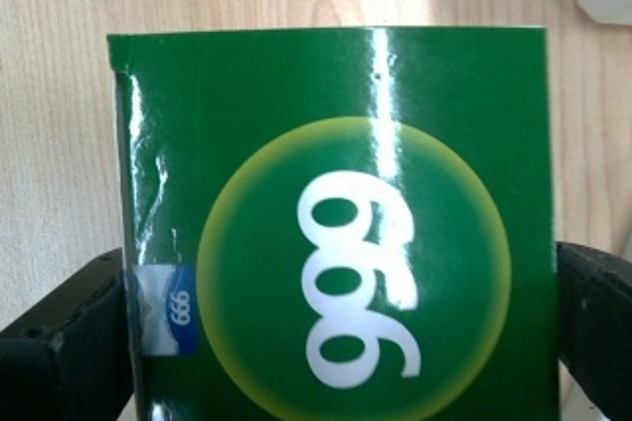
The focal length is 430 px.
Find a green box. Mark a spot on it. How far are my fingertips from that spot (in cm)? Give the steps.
Where the fingertips would meet: at (349, 261), depth ≈ 11.2 cm
Green box: at (338, 157), depth ≈ 7.4 cm
Ahead = object depth − fingertip depth = 7.4 − 11.2 = -3.8 cm
Right of the fingertips ≈ -0.5 cm
Down from the fingertips ≈ -2.0 cm
Straight-line distance = √(ahead² + right² + down²) = √((-3.8)² + (-0.5)² + (-2.0)²) = 4.3 cm
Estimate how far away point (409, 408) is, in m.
0.070
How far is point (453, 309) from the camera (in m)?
0.069
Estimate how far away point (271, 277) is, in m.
0.067
